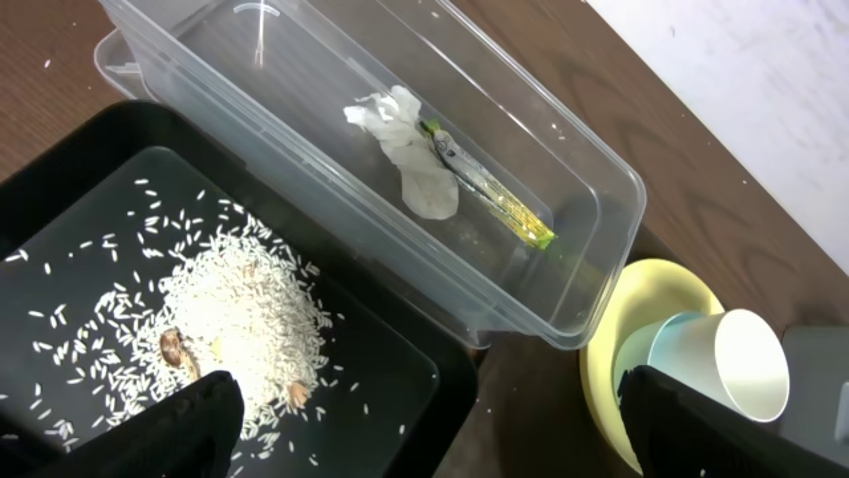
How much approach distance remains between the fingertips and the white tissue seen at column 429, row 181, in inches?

Approx. 8.5 inches.

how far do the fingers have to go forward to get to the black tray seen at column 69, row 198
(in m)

It's 0.157 metres.

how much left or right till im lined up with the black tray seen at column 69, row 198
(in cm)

Approximately 20.3 centimetres to the left.

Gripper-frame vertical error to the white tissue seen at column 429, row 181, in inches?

You'd move 0.9 inches down.

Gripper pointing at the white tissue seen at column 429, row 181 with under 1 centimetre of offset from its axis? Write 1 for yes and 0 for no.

0

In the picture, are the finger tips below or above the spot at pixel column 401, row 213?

In the picture, the finger tips are below the spot at pixel column 401, row 213.

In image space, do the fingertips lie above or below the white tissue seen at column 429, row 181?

In the photo, the fingertips are below the white tissue seen at column 429, row 181.

